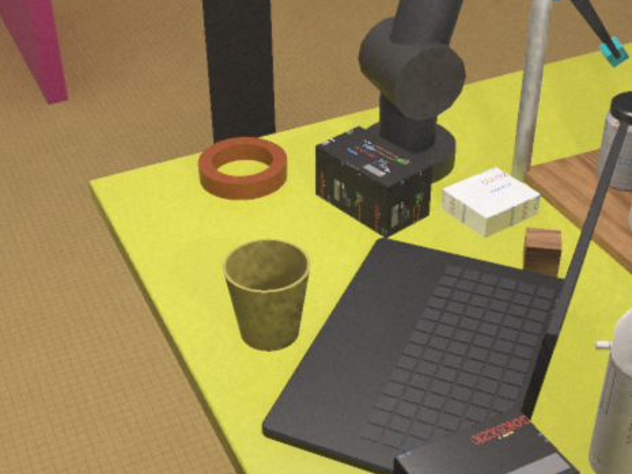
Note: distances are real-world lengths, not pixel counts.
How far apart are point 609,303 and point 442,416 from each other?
0.825ft

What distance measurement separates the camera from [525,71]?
112.3cm

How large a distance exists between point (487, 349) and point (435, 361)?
2.10 inches

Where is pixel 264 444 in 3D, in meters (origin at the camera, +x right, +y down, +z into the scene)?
(-0.046, 0.183, 0.865)

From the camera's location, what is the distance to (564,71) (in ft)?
4.731

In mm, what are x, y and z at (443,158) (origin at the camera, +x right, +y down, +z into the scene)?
(153, -95, 1190)

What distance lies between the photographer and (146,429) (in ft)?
6.173

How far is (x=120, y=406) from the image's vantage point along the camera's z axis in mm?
1931

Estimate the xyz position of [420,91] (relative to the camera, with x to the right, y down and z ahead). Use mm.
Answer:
(119, -167, 1129)

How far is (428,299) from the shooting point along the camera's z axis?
1007 millimetres

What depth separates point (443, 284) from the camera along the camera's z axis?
1.025 m

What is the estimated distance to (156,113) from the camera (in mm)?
2917

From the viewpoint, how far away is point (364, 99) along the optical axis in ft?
9.722

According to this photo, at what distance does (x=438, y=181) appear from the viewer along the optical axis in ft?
3.965
